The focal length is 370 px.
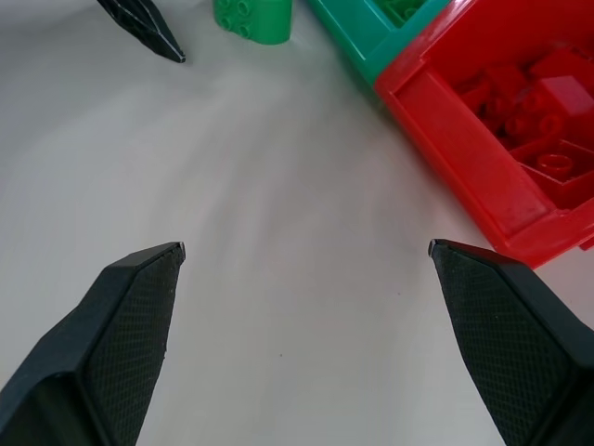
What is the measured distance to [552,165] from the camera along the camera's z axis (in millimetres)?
164

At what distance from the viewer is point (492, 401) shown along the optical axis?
7.3cm

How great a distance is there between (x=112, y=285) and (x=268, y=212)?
0.124m

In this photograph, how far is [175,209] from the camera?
7.23 inches

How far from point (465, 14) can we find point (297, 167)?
0.106m

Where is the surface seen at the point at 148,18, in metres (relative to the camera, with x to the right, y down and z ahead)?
(-0.083, -0.119, 0.212)

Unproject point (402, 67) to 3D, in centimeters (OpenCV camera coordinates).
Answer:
(5.5, -7.6, 18.0)

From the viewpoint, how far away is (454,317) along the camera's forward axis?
9.0 centimetres

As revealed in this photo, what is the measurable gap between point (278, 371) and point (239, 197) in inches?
3.47

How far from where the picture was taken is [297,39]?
25.0 cm

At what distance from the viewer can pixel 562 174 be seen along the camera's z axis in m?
0.156

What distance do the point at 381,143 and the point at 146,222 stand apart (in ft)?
0.449

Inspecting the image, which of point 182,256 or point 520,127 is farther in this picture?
point 520,127

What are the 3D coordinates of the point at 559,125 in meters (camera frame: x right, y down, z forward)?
(0.125, -0.045, 0.169)

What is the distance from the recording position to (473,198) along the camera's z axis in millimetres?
163

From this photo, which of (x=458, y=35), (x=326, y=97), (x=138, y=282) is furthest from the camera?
(x=326, y=97)

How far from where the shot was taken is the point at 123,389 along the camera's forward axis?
65mm

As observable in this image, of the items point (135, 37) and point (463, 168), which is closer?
point (463, 168)

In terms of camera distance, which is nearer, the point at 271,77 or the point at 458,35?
the point at 458,35

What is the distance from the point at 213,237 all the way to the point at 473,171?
12.5 centimetres

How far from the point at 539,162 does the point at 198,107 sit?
17.7 centimetres

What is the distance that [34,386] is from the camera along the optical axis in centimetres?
5.2

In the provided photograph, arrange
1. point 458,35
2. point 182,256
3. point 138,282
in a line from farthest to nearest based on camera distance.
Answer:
point 458,35 → point 182,256 → point 138,282
